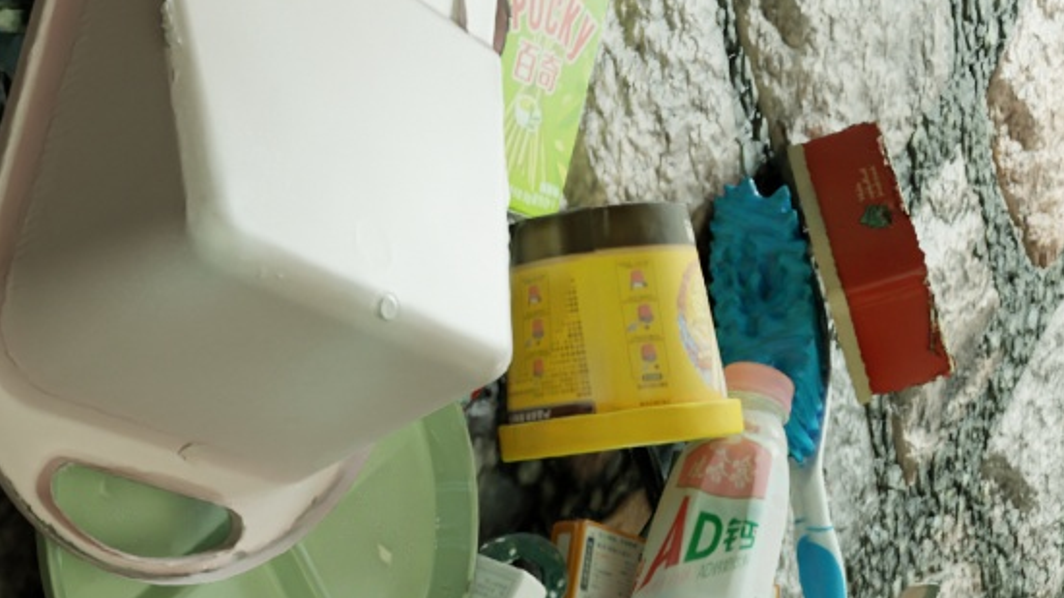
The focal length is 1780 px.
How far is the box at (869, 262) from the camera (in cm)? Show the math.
Edge pixels: (835, 132), (907, 389)
True size: about 15.5 cm
Size in pixels = sqrt((907 - 835)^2 + (389 - 132)^2) = 267 px
Depth = focal length * true size / size in pixels = 1780 * 15.5 / 267 = 103.3 cm
